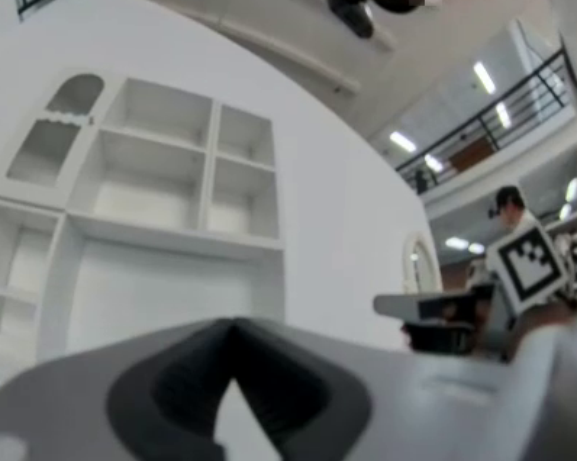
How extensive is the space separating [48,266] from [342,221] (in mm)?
1367

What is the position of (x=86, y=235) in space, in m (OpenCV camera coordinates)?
(-0.676, 0.032, 0.539)

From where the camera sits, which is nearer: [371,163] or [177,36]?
[177,36]

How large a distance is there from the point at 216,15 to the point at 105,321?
210.04 inches

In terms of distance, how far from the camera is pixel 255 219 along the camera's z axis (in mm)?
930

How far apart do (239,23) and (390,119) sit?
4.167 m

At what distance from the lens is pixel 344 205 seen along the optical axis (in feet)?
4.610

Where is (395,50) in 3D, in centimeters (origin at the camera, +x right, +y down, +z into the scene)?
(287.8, -423.6, 433.2)

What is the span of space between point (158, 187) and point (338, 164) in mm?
1204

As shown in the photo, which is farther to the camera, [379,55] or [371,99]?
[371,99]

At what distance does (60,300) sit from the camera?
15.31 inches

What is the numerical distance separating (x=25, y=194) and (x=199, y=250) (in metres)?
0.577

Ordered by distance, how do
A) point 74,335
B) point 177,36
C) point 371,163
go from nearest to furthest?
1. point 74,335
2. point 177,36
3. point 371,163

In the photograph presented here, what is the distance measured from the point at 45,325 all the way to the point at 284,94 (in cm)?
184.9

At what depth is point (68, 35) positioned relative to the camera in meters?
0.612

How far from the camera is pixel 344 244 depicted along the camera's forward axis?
1286mm

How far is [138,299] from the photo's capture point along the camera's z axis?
24.42 inches

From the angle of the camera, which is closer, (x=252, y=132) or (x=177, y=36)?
(x=252, y=132)

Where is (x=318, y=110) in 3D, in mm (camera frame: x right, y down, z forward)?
(281, -970, 1681)

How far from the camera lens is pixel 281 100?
144.6 centimetres

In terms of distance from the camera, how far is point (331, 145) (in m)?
1.571

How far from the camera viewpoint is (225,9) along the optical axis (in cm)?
298.2

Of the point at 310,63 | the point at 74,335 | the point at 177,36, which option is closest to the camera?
the point at 74,335
